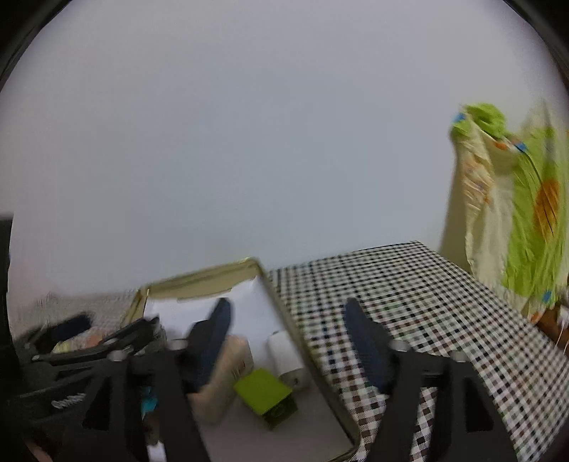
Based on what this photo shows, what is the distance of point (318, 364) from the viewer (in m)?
0.141

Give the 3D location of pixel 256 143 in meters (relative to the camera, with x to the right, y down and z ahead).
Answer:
(-0.047, -0.160, 0.318)

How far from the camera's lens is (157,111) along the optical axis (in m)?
0.271

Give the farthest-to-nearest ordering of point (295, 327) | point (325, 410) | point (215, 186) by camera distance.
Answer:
point (215, 186) → point (295, 327) → point (325, 410)

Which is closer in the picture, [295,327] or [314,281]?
[295,327]

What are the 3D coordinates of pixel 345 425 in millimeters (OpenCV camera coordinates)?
(45, 137, 117)

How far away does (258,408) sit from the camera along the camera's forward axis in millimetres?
120

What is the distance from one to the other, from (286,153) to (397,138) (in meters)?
0.210

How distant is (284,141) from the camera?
322mm

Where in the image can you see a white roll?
[284, 355]

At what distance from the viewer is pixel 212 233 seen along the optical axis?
1.202 ft

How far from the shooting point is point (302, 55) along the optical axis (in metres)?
0.261

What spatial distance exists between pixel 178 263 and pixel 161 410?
373mm

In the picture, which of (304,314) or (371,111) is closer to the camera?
(304,314)

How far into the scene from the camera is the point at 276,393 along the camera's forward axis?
0.431ft

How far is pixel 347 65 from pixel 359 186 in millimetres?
225

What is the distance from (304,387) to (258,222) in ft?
0.892

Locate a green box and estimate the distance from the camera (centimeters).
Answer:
(265, 392), 13.2 centimeters

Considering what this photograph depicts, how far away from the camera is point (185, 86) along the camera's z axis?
261 mm
